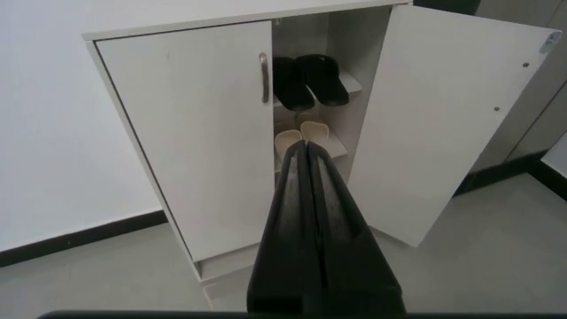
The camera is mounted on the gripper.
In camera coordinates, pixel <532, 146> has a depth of 113.4 centimeters.
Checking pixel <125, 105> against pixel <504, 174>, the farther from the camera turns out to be pixel <504, 174>.
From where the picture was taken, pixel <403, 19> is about 48.1 centimeters away.
